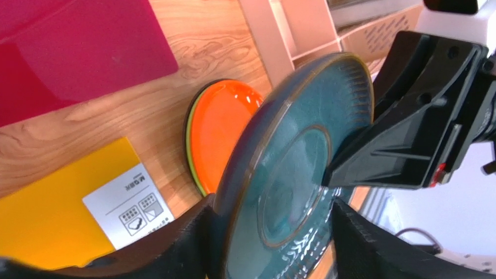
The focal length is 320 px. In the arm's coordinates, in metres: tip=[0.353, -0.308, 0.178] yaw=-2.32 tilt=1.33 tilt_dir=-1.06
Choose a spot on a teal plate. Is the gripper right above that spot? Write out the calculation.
Teal plate: pixel (268, 232)
Going straight down, the gripper lands at: (117, 222)
Offset right in the picture ≈ 0.007 m
Offset up in the picture ≈ -0.012 m
Picture right, in the arm's axes = (cos(yaw), sin(yaw)) = (cos(-2.32), sin(-2.32)) = (-0.681, -0.732)
Picture up, in the arm's axes = (-sin(yaw), cos(yaw)) = (0.732, -0.681)
Move = offset right · picture right + offset up · picture up = 0.007 · (-0.681, -0.732) + (-0.012) · (0.732, -0.681) = (-0.014, 0.003) m
New position = tip + move = (0.353, -0.308) + (-0.014, 0.003) = (0.339, -0.305) m
Length of the move = √((-0.014)² + 0.003²) = 0.014 m
Lined up (within 0.02 m)? 0.014 < 0.02, so yes
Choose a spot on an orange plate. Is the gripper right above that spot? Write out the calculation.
Orange plate: pixel (229, 101)
Going straight down, the gripper lands at: (117, 222)
Offset right in the picture ≈ 0.102 m
Offset up in the picture ≈ 0.143 m
Picture right, in the arm's axes = (cos(yaw), sin(yaw)) = (cos(-2.32), sin(-2.32)) = (-0.681, -0.732)
Picture up, in the arm's axes = (-sin(yaw), cos(yaw)) = (0.732, -0.681)
Move = offset right · picture right + offset up · picture up = 0.102 · (-0.681, -0.732) + 0.143 · (0.732, -0.681) = (0.035, -0.172) m
New position = tip + move = (0.353, -0.308) + (0.035, -0.172) = (0.388, -0.480) m
Length of the move = √(0.035² + (-0.172)²) = 0.176 m
Lined up (within 0.02 m)? 0.176 ≥ 0.02, so no
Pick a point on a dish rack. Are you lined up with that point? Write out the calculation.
Dish rack: pixel (295, 32)
Going straight down, the gripper lands at: (117, 222)
Offset right in the picture ≈ 0.210 m
Offset up in the picture ≈ 0.297 m
Picture right, in the arm's axes = (cos(yaw), sin(yaw)) = (cos(-2.32), sin(-2.32)) = (-0.681, -0.732)
Picture up, in the arm's axes = (-sin(yaw), cos(yaw)) = (0.732, -0.681)
Move = offset right · picture right + offset up · picture up = 0.210 · (-0.681, -0.732) + 0.297 · (0.732, -0.681) = (0.074, -0.356) m
New position = tip + move = (0.353, -0.308) + (0.074, -0.356) = (0.427, -0.664) m
Length of the move = √(0.074² + (-0.356)²) = 0.364 m
Lined up (within 0.02 m)? 0.364 ≥ 0.02, so no
